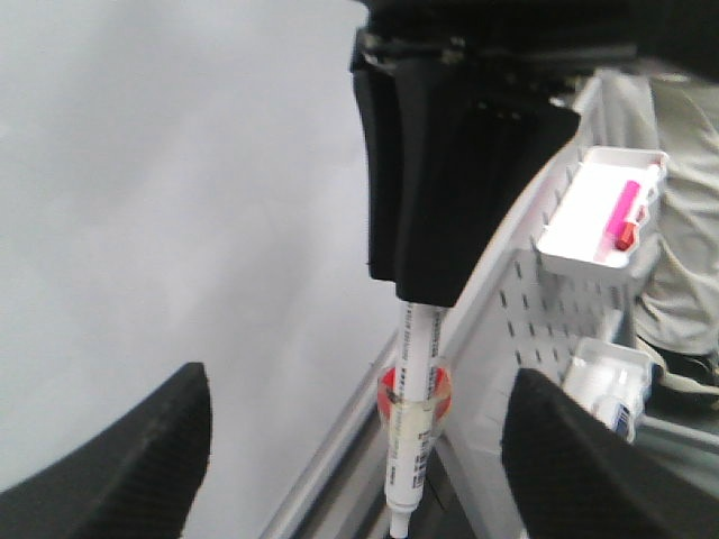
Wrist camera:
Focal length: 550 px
What's the camera-distance offset of the spot at pixel 334,463 beyond the spot at pixel 47,400? Round it.
0.13 meters.
Need the closer of the spot at pixel 418,390 and the spot at pixel 346,220 to the camera.
The spot at pixel 418,390.
What depth would a depth sensor at the camera report for the spot at pixel 535,327? Round it.
0.61 meters.
Give an estimate of the distance between the spot at pixel 315,285 and the spot at pixel 334,463. Round it.
0.11 meters.
Depth estimate for the spot at pixel 315,285, please. Round it.
0.30 meters.
Straight-line distance, the spot at pixel 418,390 to the spot at pixel 346,220? Round it.
0.14 meters.
Estimate the camera's range to the spot at pixel 604,58. Round it.
0.12 meters.
